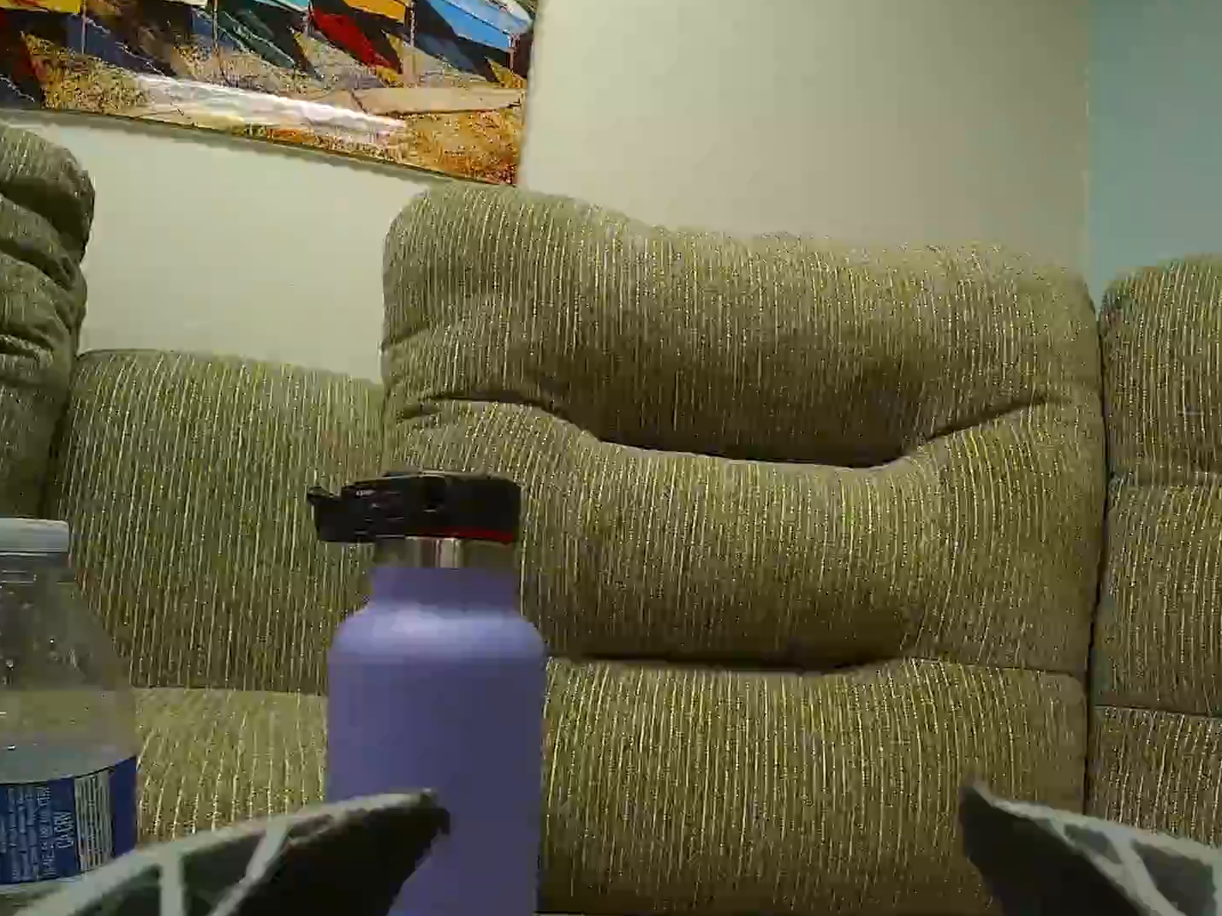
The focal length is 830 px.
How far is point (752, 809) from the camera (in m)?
0.650
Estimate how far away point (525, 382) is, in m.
0.753
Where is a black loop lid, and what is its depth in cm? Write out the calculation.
Location: (411, 503)
Opposite edges: (312, 507), (520, 508)
Apparent span = sqrt((520 - 312)^2 + (508 - 507)^2) = 208 px
Real span: about 7.0 cm
Distance from the camera = focal length * real span / apparent span = 830 * 7.0 / 208 = 27.9 cm
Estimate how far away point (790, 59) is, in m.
1.338
